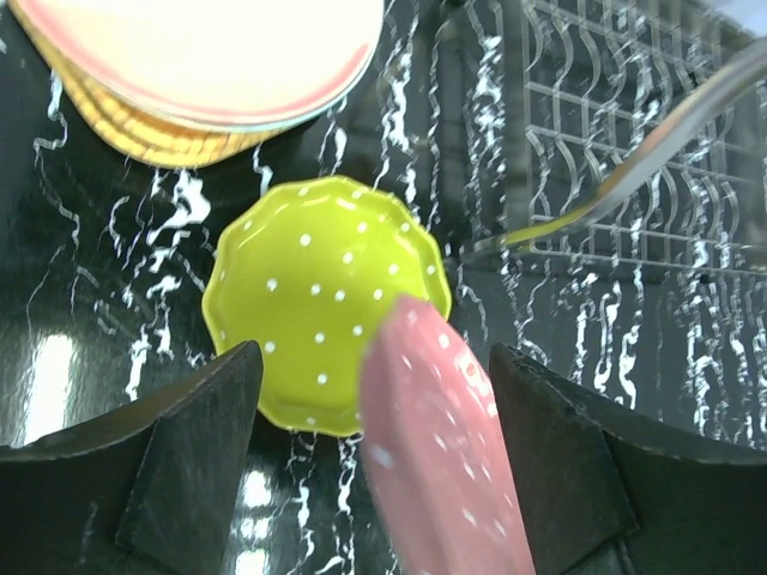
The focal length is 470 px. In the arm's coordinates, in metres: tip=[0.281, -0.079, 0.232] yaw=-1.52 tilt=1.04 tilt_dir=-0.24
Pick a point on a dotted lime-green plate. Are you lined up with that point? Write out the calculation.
Dotted lime-green plate: pixel (315, 264)
Where the gripper would land, going straight down: (251, 346)
Gap right in the picture: about 0.045 m
Gap up in the picture: about 0.064 m
Picture right, in the arm's axes = (cos(yaw), sin(yaw)) = (cos(-1.52), sin(-1.52)) = (0.051, -0.999)
Picture up, in the arm's axes = (-sin(yaw), cos(yaw)) = (0.999, 0.051)
Move = gap right * picture right + gap up * picture up = 0.045 * (0.051, -0.999) + 0.064 * (0.999, 0.051) = (0.066, -0.042) m
Target = tip + move = (0.281, -0.079) + (0.066, -0.042) = (0.347, -0.121) m
Distance to move = sqrt(0.066^2 + (-0.042)^2) = 0.078 m
Lined up (within 0.02 m)? 0.078 >= 0.02, so no
